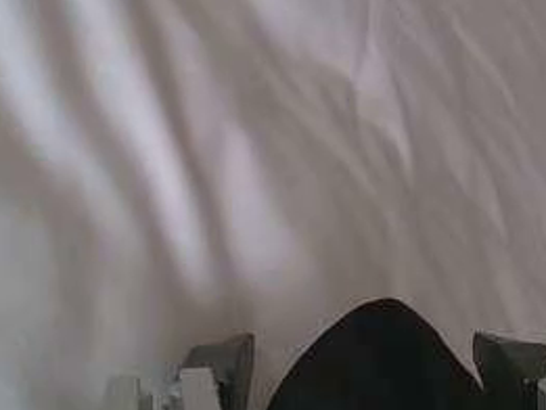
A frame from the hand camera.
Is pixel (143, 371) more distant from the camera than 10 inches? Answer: nope
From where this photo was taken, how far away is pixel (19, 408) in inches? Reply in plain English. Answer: I'd estimate 6.6 inches.
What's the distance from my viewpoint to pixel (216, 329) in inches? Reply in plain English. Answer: Close to 8.5 inches.
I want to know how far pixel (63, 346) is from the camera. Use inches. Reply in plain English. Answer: Around 7.2 inches.
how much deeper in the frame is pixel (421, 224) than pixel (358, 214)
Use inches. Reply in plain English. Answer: Just about 1.7 inches.
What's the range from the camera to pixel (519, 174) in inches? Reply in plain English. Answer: Its depth is about 19.5 inches.
